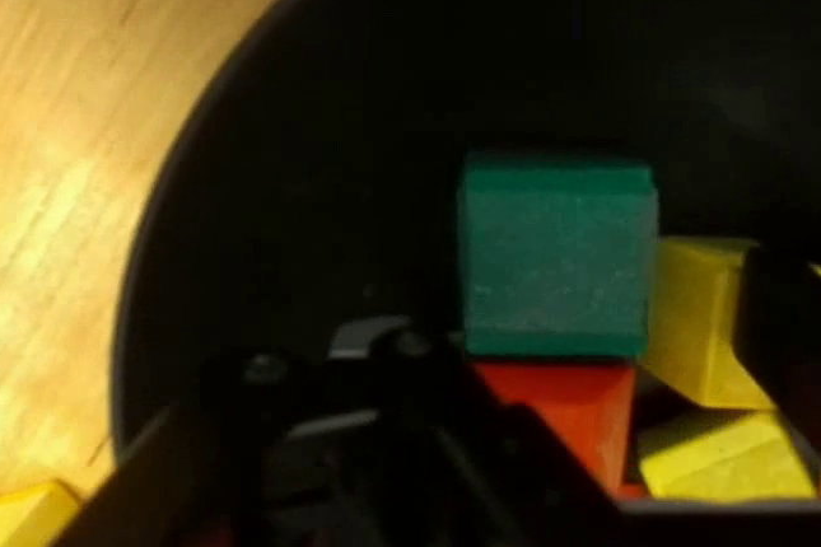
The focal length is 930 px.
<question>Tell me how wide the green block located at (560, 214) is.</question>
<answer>It measures about 3.3 centimetres.</answer>
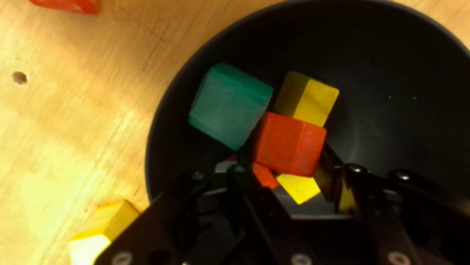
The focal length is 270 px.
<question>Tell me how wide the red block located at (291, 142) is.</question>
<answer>It measures about 3.4 centimetres.</answer>
